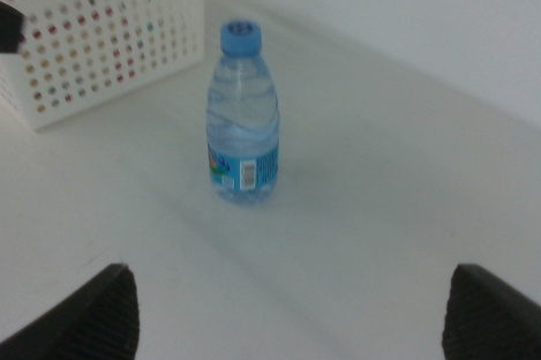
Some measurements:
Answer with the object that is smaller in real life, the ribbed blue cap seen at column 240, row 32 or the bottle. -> The ribbed blue cap
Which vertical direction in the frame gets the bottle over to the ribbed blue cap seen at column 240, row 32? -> Up
